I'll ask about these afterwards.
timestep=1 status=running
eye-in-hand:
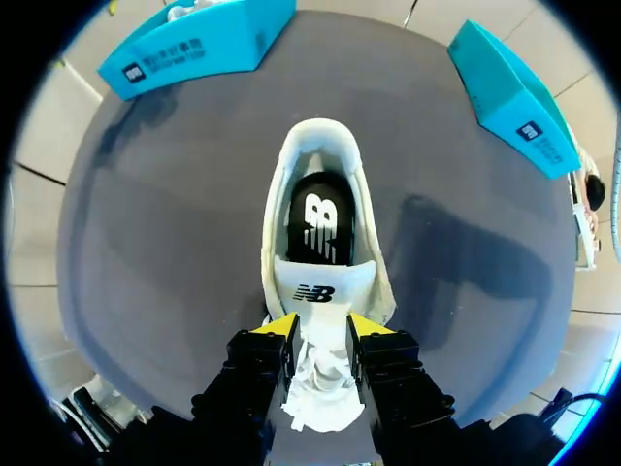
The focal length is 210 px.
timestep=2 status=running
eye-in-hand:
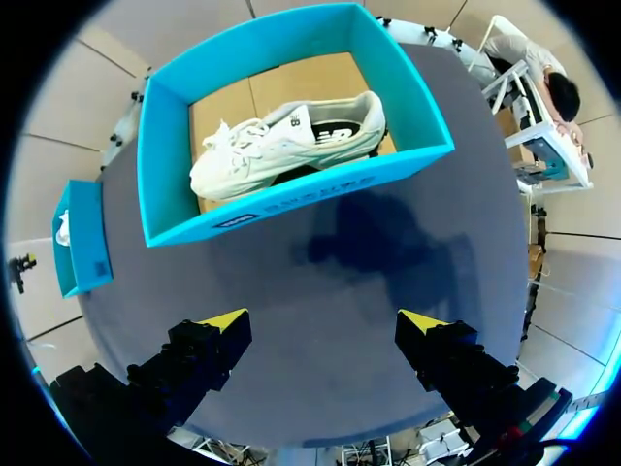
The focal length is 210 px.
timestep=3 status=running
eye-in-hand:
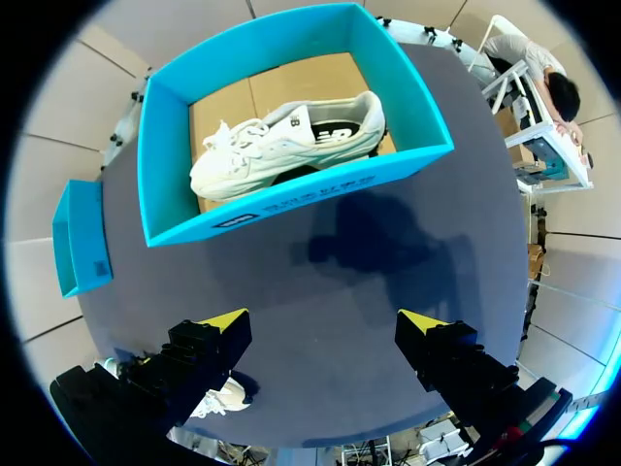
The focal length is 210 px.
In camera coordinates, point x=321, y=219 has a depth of 31.5 cm.
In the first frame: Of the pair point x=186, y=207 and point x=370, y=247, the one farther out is point x=186, y=207.
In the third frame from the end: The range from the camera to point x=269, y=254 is 12.3 cm.
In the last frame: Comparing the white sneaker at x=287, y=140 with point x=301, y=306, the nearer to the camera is the white sneaker at x=287, y=140.
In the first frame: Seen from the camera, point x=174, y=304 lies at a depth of 19.5 cm.
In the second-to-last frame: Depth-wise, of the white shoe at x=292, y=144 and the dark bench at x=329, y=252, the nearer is the white shoe.
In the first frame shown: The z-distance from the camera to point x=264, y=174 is 21.8 cm.
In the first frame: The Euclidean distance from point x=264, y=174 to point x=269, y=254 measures 13.0 cm.
